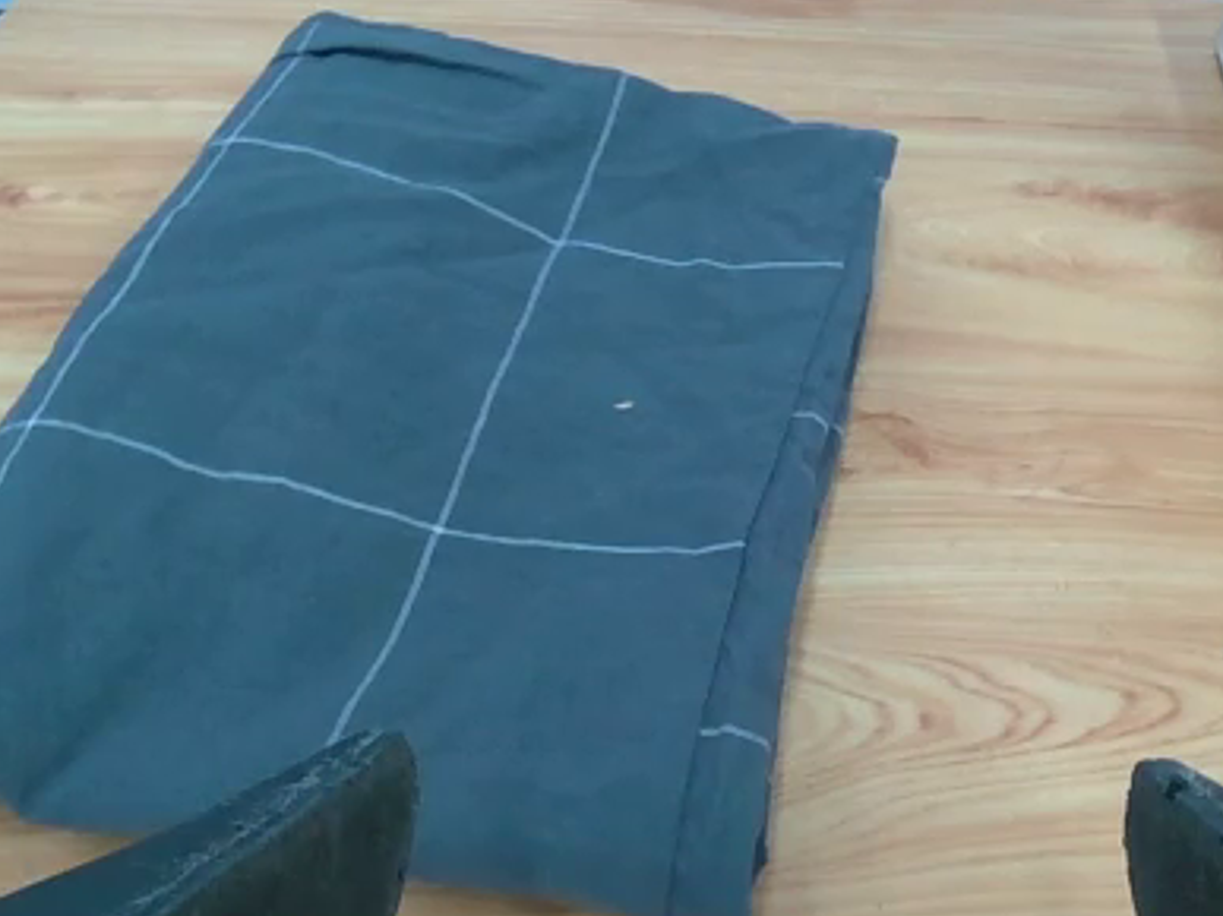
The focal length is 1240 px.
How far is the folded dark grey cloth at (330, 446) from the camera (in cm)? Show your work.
Actual span ≈ 16.9 cm
Endpoints: (25, 389), (814, 538)
Span in pixels = √((814 − 25)² + (538 − 389)²) = 803 px
Distance from the camera = focal length × actual span ÷ span in pixels = 1240 × 16.9 ÷ 803 = 26.1 cm
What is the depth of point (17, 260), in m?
0.34
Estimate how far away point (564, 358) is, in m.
0.29
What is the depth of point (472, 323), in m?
0.29
